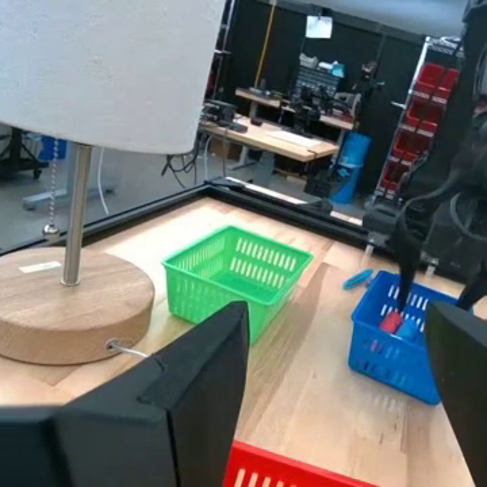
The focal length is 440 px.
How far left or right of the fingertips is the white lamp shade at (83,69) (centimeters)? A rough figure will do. 14 to the left
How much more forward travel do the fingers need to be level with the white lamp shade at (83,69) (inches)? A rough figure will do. 7
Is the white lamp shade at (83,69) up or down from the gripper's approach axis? up
